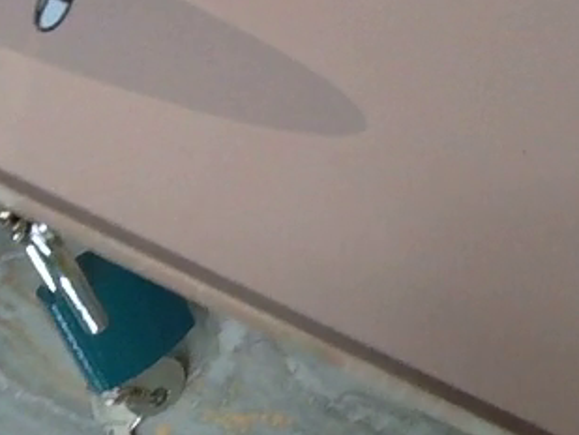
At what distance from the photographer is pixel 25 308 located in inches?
6.76

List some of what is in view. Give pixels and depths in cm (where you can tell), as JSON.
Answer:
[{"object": "pink tin", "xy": [538, 57]}, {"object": "padlock", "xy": [122, 319], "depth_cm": 14.8}, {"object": "key", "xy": [122, 422], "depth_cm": 16.2}]

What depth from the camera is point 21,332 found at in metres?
0.171

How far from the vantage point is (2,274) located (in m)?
0.174

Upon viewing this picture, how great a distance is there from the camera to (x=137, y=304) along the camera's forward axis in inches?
5.87

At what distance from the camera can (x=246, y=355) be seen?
0.516ft

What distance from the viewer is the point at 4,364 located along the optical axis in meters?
0.171

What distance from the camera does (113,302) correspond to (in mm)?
147
